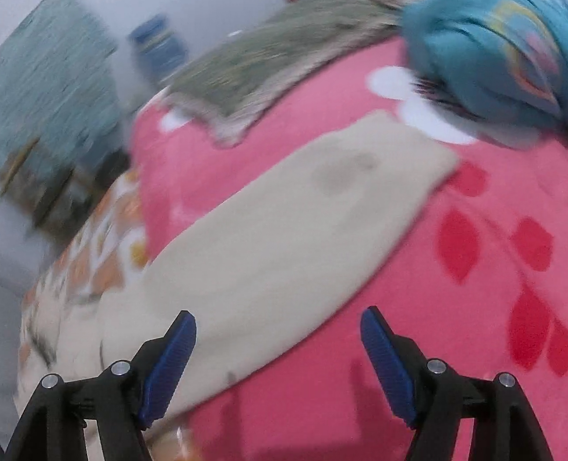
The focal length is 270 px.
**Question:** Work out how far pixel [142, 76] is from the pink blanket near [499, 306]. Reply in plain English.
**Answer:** The distance separating pixel [142, 76] and the pink blanket near [499, 306] is roughly 1.996 metres.

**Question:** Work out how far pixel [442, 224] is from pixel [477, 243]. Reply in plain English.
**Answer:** The distance separating pixel [442, 224] and pixel [477, 243] is roughly 0.032 metres.

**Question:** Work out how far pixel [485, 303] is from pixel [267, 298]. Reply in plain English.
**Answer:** The distance separating pixel [485, 303] and pixel [267, 298] is roughly 0.160 metres.

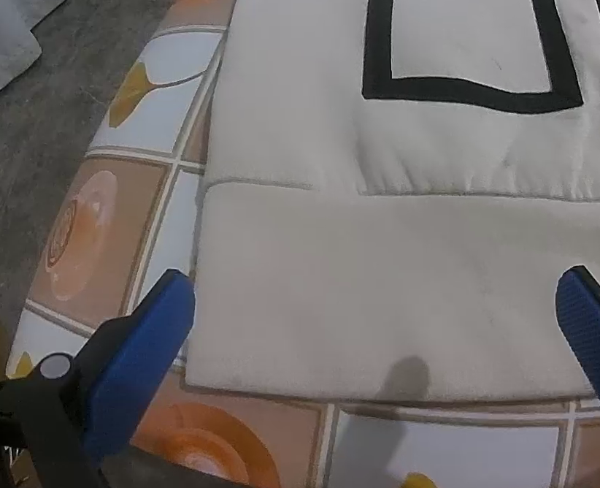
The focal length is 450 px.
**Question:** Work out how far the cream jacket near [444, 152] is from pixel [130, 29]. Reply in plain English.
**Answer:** The distance separating the cream jacket near [444, 152] and pixel [130, 29] is roughly 1.081 metres.

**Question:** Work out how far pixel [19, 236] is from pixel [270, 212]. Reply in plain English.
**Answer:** The distance separating pixel [19, 236] and pixel [270, 212] is roughly 0.880 metres.

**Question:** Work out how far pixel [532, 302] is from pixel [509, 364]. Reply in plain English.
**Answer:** The distance separating pixel [532, 302] and pixel [509, 364] is roughly 0.028 metres.

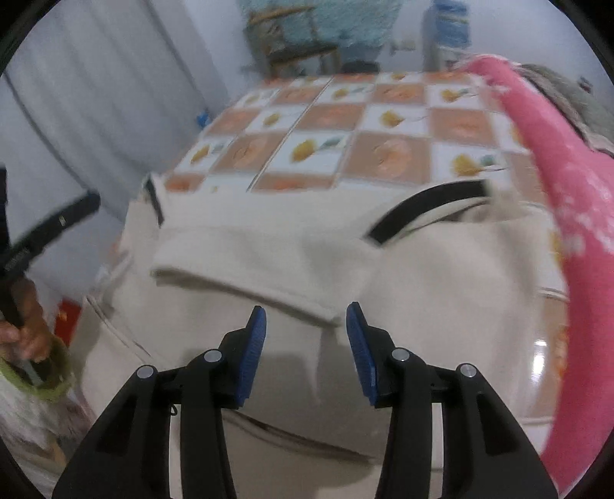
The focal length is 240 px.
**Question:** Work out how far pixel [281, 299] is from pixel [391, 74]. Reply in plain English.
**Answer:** The distance separating pixel [281, 299] and pixel [391, 74] is roughly 0.500 metres.

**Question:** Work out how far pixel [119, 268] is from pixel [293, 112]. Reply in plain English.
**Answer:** The distance separating pixel [119, 268] and pixel [293, 112] is roughly 0.366 metres.

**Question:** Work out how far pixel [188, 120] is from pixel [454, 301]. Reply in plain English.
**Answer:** The distance separating pixel [188, 120] and pixel [454, 301] is roughly 1.804 metres.

